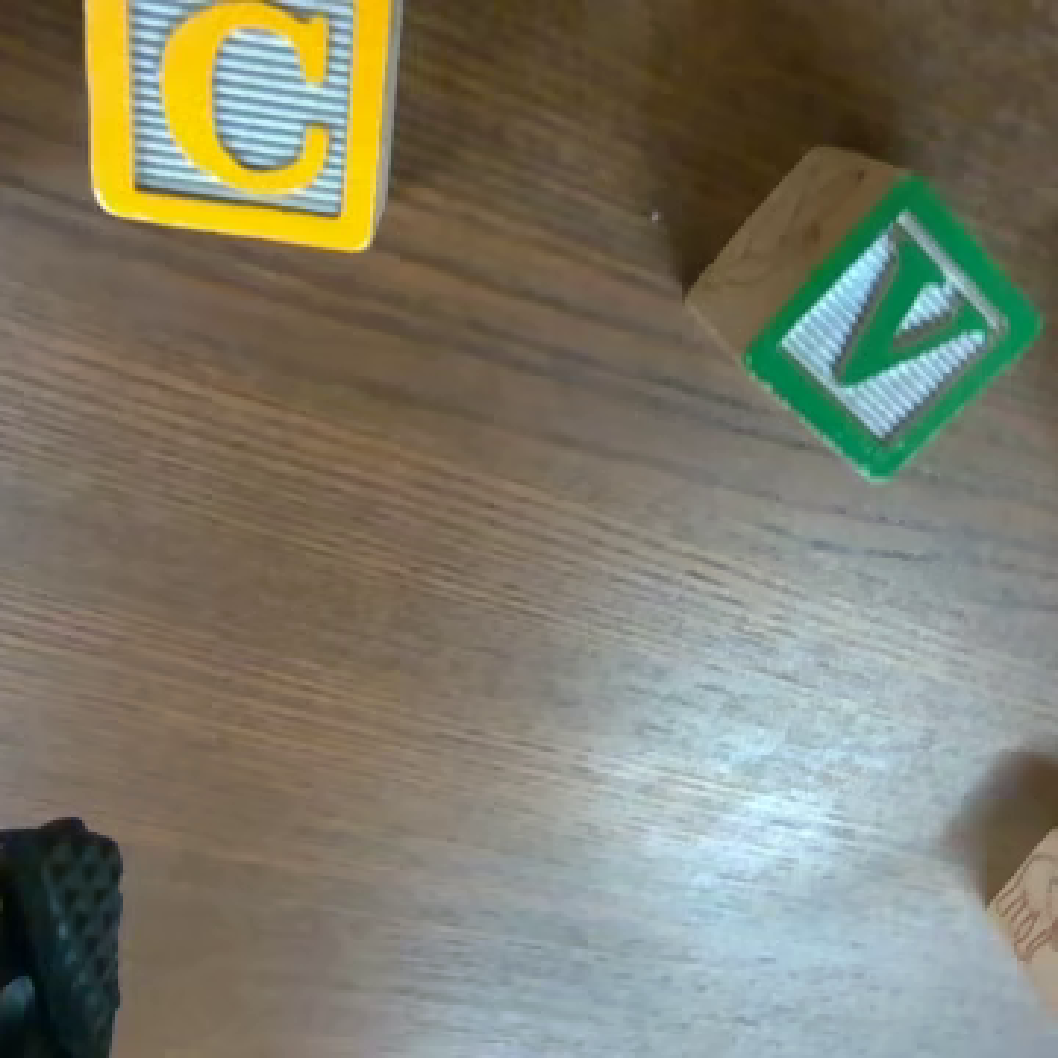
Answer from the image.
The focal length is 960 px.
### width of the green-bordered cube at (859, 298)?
The real-world width of the green-bordered cube at (859, 298) is close to 3.9 centimetres.

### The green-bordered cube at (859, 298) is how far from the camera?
The scene depth at the green-bordered cube at (859, 298) is 11.9 centimetres.

